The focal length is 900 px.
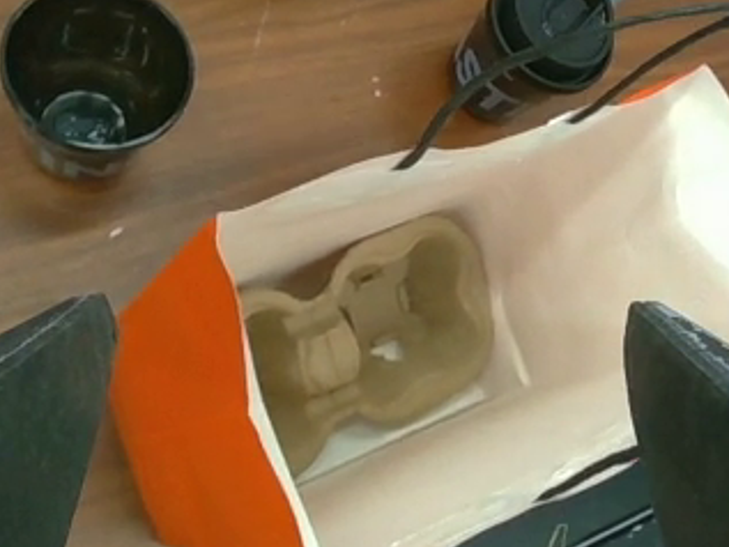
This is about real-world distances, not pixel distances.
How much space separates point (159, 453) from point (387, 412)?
0.151m

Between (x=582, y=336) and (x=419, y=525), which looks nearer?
(x=419, y=525)

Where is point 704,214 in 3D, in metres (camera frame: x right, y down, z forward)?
(0.140, -0.024, 0.361)

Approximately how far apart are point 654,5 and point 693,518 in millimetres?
670

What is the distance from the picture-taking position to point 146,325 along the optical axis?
0.358 meters

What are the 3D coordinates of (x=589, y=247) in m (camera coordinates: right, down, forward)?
(0.109, -0.013, 0.431)

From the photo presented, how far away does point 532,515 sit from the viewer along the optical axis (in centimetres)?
57.0

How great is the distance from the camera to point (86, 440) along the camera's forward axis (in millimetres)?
144

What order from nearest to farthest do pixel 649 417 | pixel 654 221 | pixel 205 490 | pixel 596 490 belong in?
pixel 649 417
pixel 205 490
pixel 654 221
pixel 596 490

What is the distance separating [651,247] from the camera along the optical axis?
39.0 centimetres

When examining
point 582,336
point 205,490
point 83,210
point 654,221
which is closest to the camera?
point 205,490

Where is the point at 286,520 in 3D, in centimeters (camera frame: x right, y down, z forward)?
(-2.1, 6.8, 25.9)

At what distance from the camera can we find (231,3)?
567mm

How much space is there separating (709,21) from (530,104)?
263mm

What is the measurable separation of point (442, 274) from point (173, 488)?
0.676 feet

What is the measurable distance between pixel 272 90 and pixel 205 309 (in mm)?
313

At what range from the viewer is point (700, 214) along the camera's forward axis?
363 millimetres

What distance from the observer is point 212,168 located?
1.770 feet

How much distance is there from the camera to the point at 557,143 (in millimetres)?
369

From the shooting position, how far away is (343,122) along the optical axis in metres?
0.578

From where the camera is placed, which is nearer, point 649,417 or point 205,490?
point 649,417

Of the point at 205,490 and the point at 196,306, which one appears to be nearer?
the point at 196,306

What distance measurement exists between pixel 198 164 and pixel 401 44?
0.170 metres
